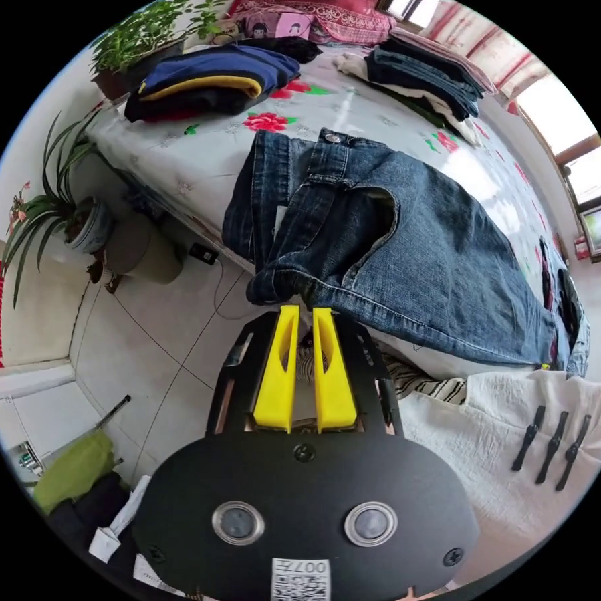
What's the z-distance of the tiled floor seen at (159,354) from the camera, in cm? Round it. Answer in JSON. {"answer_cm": 98}
